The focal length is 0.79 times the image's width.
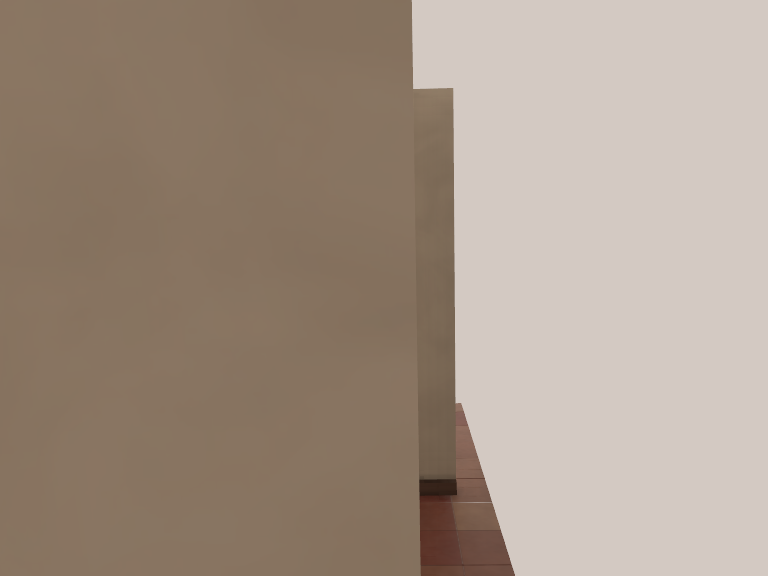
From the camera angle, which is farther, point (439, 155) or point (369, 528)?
point (439, 155)

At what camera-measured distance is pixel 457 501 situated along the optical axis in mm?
3652

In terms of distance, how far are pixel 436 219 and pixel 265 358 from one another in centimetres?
300.2

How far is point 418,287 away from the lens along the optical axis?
3617mm

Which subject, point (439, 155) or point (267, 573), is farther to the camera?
point (439, 155)

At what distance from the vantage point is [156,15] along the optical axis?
0.59m

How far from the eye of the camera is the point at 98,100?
598mm

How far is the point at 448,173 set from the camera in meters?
3.53

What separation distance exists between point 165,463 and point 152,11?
45.2cm

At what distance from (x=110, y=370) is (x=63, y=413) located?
2.76 inches

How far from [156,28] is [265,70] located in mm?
111

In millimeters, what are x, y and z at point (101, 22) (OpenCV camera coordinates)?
(-270, -254, 588)

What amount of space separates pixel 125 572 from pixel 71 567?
59 millimetres

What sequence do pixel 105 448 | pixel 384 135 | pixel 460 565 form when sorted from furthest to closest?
pixel 460 565, pixel 105 448, pixel 384 135

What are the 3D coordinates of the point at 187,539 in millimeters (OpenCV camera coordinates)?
(-210, 269, 657)

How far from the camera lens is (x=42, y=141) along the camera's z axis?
0.60 metres

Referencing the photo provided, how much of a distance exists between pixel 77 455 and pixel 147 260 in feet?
0.73

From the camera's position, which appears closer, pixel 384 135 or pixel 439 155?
pixel 384 135

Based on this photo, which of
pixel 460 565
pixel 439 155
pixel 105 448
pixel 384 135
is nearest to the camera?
pixel 384 135

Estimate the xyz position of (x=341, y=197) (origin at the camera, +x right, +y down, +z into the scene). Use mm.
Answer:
(-42, -89, 604)

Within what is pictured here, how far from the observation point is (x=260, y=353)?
627 mm

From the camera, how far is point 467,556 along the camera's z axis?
3.08m

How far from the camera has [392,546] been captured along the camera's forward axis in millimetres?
652
